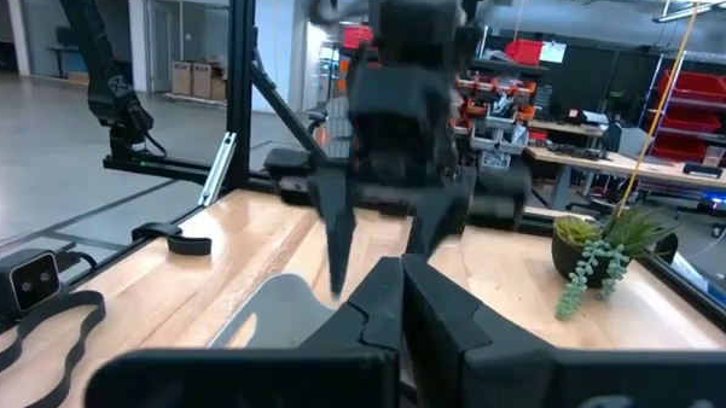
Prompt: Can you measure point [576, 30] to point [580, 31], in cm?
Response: 3.6 centimeters.

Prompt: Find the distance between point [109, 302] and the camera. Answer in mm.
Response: 374 millimeters.

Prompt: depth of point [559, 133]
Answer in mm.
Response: 3465 millimeters.

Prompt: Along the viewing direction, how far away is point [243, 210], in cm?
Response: 63.6 centimeters.

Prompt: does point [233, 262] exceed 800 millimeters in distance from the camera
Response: No.

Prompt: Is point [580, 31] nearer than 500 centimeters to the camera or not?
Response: Yes.

